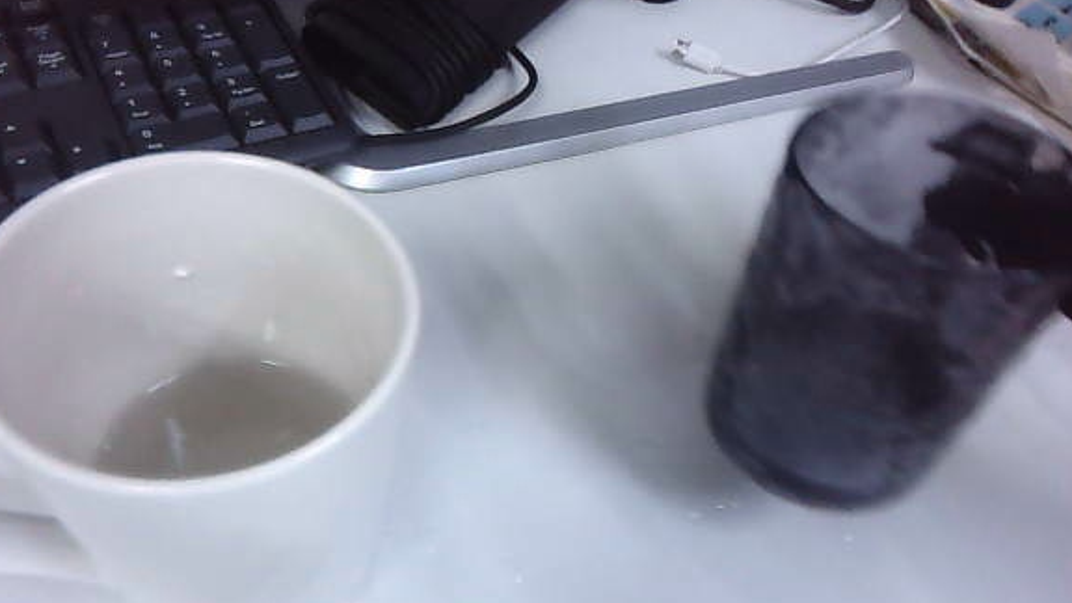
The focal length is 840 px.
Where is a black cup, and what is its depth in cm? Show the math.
Position in the image: (825, 354)
Edge pixels: (833, 504), (973, 105)
Apparent size = √((973 - 833)² + (504 - 105)²) = 423 px
Actual size ≈ 11.1 cm
Distance = focal length · actual size / apparent size = 840 · 11.1 / 423 = 22.0 cm
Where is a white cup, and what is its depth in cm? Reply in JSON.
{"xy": [155, 267], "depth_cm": 20.0}
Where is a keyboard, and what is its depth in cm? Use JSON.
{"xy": [23, 86], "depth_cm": 32.6}
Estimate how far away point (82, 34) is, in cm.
34.6
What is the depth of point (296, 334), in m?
0.222
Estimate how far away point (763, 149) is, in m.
0.410
